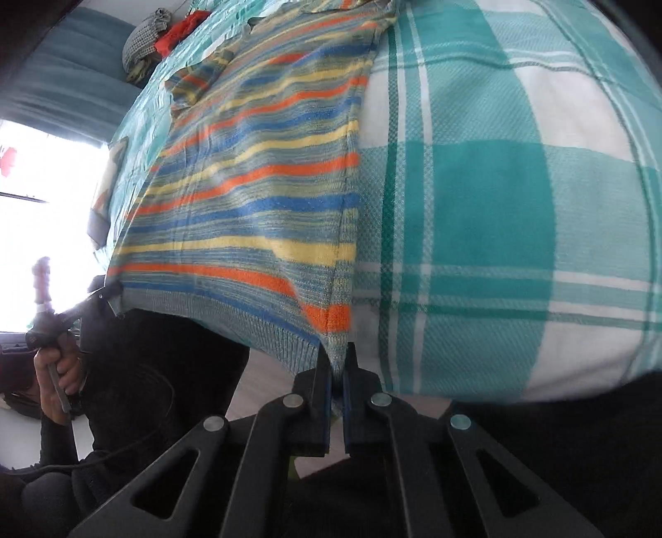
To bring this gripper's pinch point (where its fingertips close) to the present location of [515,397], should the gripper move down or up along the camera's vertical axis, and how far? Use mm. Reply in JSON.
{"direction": "down", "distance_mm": 30}

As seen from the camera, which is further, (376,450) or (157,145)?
(157,145)

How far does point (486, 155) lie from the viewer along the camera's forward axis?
10.3 cm

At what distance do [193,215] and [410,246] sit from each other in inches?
7.89

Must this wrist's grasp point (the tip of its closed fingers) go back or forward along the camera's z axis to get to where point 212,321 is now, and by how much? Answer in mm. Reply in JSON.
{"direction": "forward", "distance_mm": 65}

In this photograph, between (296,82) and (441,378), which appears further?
(296,82)

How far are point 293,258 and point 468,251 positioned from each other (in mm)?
93

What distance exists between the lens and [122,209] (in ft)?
1.27

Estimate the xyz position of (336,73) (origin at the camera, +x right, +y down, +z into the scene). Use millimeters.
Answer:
(3, -178, 161)

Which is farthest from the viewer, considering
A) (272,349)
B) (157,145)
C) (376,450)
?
(157,145)

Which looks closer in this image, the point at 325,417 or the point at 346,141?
the point at 325,417

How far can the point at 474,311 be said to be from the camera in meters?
0.11

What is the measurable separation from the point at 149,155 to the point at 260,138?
35.9cm

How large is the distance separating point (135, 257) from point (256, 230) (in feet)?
0.73

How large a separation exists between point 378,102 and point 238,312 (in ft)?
0.58

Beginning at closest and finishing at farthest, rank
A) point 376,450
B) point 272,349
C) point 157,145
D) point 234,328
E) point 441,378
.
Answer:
point 376,450 → point 441,378 → point 272,349 → point 234,328 → point 157,145

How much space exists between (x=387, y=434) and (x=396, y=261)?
0.08m

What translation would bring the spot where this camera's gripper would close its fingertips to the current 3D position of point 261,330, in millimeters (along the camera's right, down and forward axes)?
(-49, -6, 33)

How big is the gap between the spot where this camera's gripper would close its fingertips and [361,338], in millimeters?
17

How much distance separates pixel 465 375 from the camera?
4.70 inches

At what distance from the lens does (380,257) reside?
0.425 feet

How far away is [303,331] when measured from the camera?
0.14 m

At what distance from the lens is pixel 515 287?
0.10 m

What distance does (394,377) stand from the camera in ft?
0.45

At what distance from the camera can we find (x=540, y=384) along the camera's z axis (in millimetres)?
98

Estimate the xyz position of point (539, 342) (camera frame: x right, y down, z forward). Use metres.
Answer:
(0.103, 0.029, 0.094)

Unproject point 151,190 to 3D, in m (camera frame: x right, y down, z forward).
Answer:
(-0.244, -0.126, 0.262)
